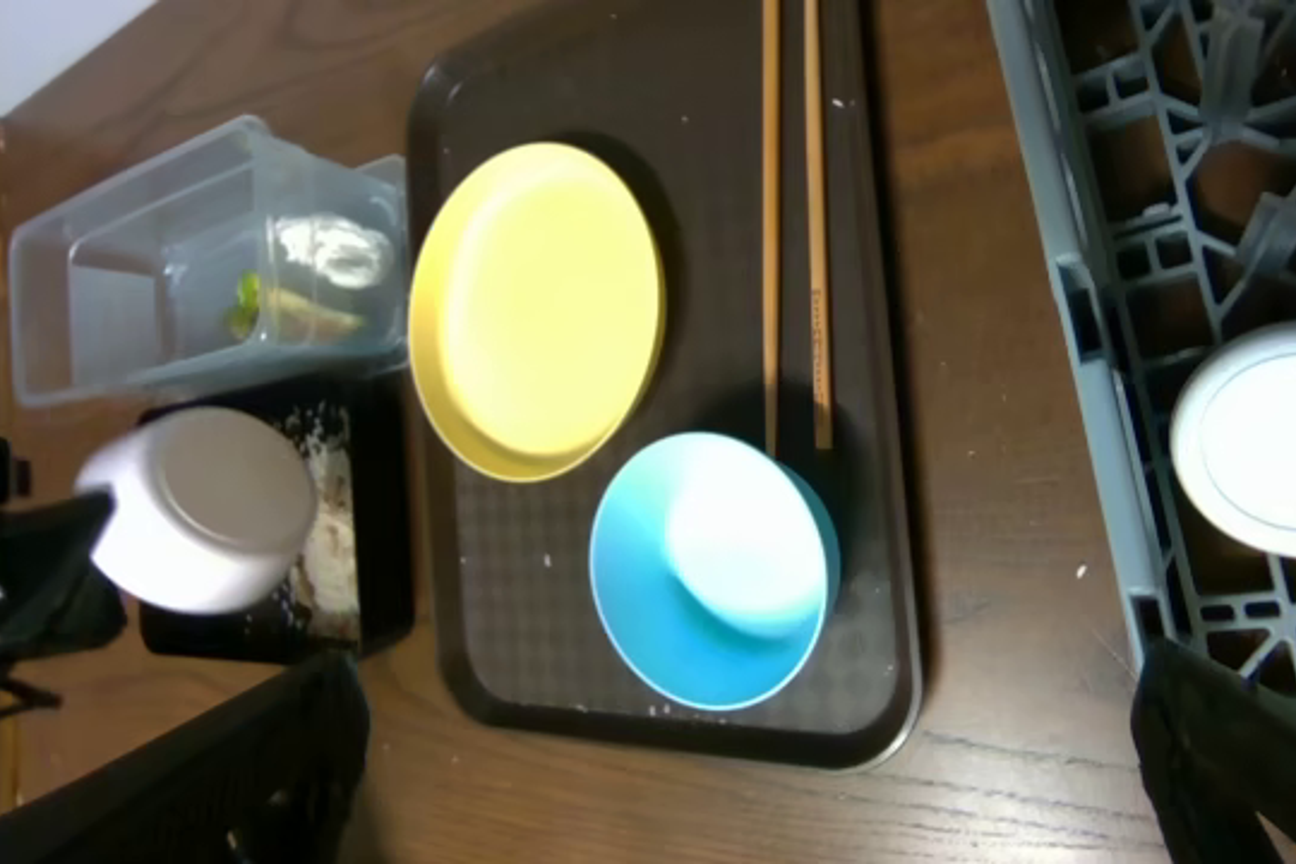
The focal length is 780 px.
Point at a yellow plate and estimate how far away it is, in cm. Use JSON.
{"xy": [536, 289], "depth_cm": 44.4}
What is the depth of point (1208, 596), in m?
0.276
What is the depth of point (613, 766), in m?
0.417
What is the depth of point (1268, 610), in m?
0.267
